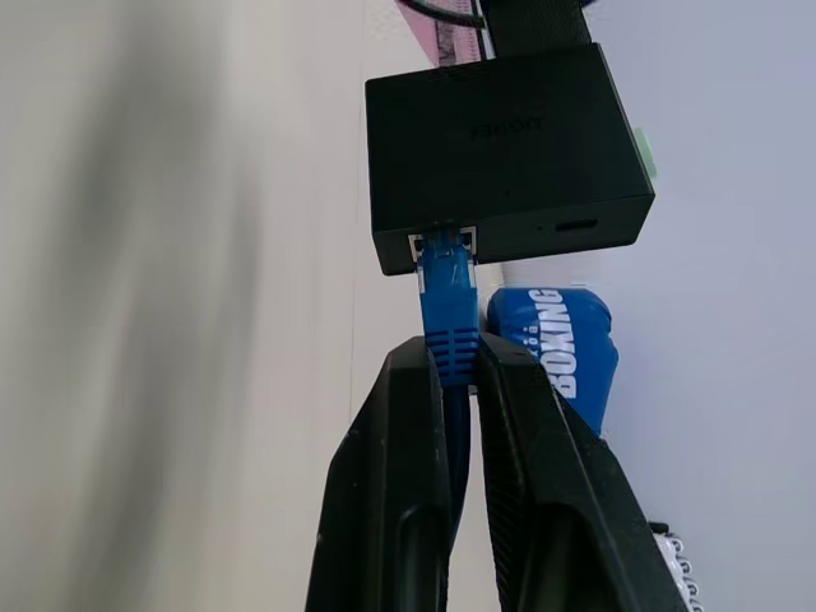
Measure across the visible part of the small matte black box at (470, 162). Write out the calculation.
Physical span ≈ 5.5 cm
Edges: (370, 176), (634, 141)
Span in pixels = √((634 - 370)² + (176 - 141)²) = 266 px
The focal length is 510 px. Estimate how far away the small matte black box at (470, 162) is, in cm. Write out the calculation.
Depth = focal length × physical span / span in pixels = 510 × 5.5 / 266 = 10.5 cm
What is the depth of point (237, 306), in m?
0.218
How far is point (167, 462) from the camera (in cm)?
16.7
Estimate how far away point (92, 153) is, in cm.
16.2
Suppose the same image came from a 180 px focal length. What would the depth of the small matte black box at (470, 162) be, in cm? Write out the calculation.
Depth = focal length × physical span / span in pixels = 180 × 5.5 / 266 = 3.7 cm
